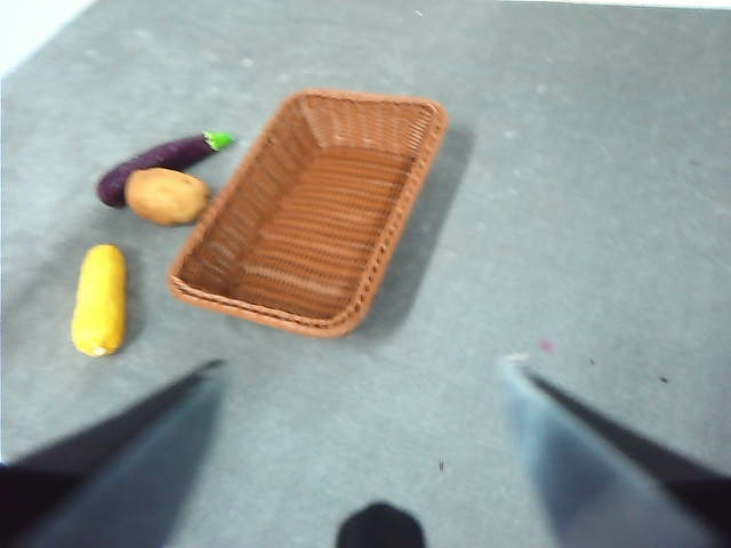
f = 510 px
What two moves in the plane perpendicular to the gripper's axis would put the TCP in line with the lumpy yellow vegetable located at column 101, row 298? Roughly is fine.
Left by 26 centimetres and down by 13 centimetres.
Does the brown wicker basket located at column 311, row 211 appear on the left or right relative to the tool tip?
Left.
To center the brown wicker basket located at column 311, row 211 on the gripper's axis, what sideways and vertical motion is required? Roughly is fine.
Left by 7 centimetres and down by 7 centimetres.
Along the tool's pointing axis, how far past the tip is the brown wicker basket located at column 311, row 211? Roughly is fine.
43 centimetres.
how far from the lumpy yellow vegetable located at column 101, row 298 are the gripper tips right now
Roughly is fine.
45 centimetres.
